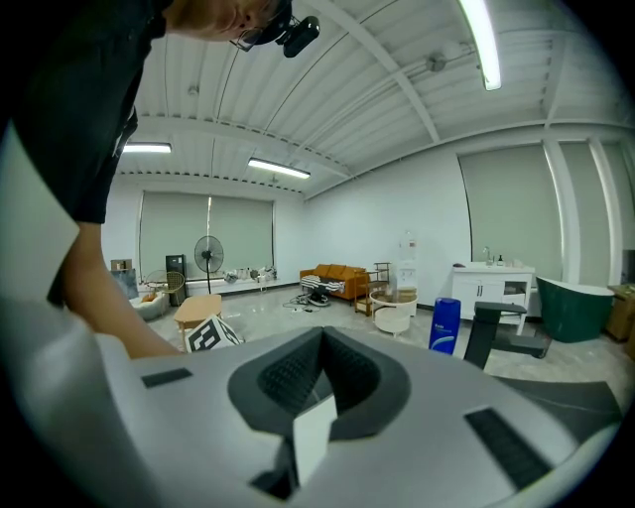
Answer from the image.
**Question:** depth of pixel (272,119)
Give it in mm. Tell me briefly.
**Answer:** From the lens, pixel (272,119) is about 1694 mm away.

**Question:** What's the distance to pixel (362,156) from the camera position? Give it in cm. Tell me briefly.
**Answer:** From where the picture was taken, pixel (362,156) is about 275.9 cm away.

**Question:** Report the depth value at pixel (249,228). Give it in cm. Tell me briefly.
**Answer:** Pixel (249,228) has a depth from the camera of 402.3 cm.

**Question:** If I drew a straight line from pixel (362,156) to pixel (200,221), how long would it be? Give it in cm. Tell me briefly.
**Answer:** The actual distance between pixel (362,156) and pixel (200,221) is close to 418.0 cm.

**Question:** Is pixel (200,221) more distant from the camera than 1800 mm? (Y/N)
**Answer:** Y

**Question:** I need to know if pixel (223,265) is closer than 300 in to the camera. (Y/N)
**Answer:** Y

